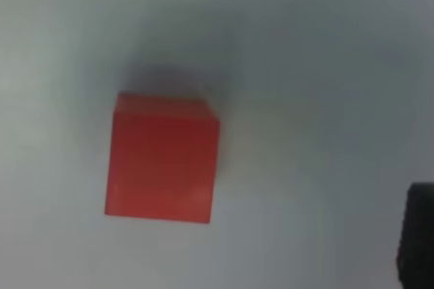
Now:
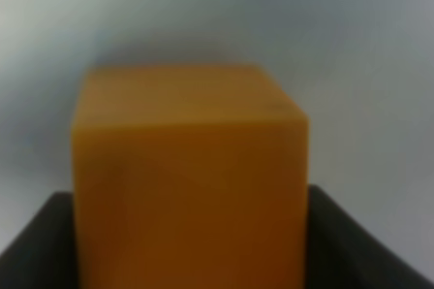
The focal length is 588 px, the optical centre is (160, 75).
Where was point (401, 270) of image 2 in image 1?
on the gripper
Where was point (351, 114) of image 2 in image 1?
out of view
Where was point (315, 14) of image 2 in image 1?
out of view
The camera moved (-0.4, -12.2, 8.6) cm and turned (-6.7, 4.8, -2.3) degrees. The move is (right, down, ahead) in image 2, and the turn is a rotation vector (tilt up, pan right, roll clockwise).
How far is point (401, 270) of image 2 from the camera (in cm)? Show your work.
Same point in image 1: it moves with the camera, so can't triangulate
Depth by eye ~ 9.8 cm
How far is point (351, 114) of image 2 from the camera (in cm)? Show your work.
Same point in image 1: out of view, so can't triangulate
Depth by eye ~ 14.9 cm
